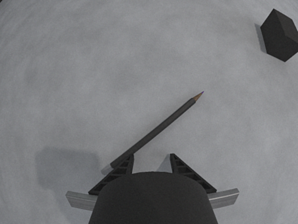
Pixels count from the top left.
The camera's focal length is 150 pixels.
Query: In image terms, is the box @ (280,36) left of the end effector? True or false?
Result: false
Query: How much higher or lower than the tool line is the pencil, as seen by the wrist camera?
Result: 2.1 centimetres up
Query: What's the remaining forward stroke to the pencil?
Result: 0.9 centimetres
